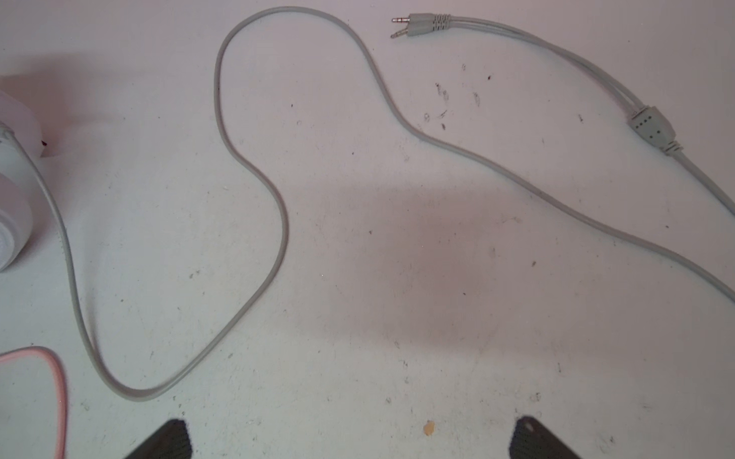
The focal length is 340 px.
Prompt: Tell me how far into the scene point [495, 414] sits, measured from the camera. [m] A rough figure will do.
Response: 0.20 m

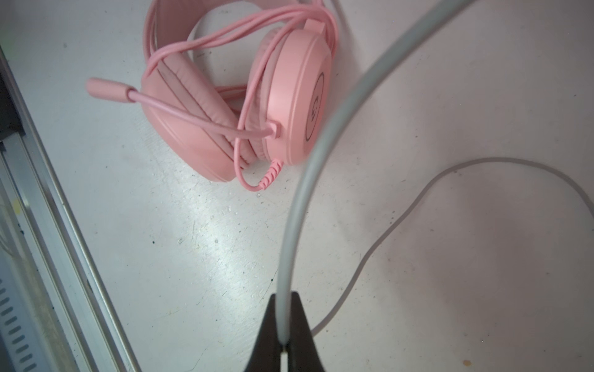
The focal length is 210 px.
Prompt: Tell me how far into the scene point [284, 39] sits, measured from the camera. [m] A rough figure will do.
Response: 0.14 m

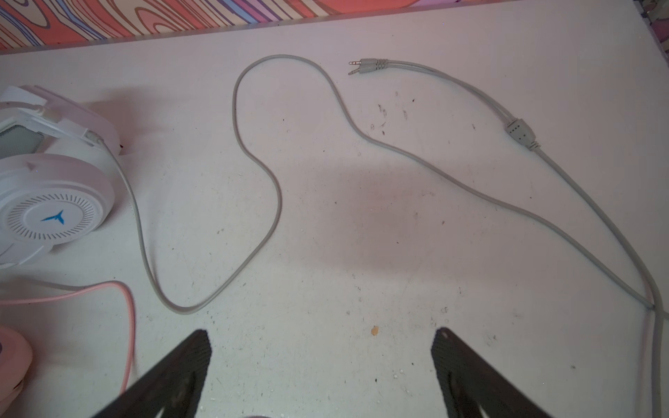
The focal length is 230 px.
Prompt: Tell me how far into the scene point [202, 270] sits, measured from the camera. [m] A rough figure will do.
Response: 0.25 m

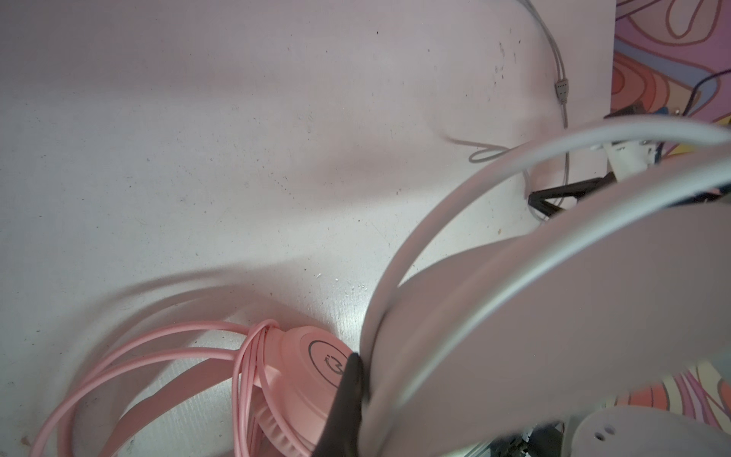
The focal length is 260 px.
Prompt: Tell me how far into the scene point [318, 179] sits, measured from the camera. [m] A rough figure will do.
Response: 0.24 m

